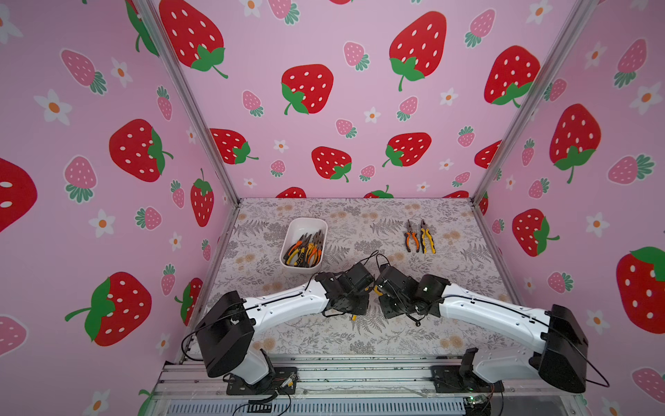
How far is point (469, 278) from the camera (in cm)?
97.4
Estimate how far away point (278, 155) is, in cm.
108.2
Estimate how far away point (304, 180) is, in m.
1.19
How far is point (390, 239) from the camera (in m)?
1.09
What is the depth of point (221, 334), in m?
0.46
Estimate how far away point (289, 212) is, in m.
1.19
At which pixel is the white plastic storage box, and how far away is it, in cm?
(296, 227), 107.9 cm
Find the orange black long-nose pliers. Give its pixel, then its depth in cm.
(410, 232), 109.4 cm
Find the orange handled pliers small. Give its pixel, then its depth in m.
(317, 248), 1.018 m
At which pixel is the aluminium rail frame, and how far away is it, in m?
(381, 386), 0.746 m
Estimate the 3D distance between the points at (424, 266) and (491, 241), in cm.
38.1
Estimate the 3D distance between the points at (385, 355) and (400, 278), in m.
0.35
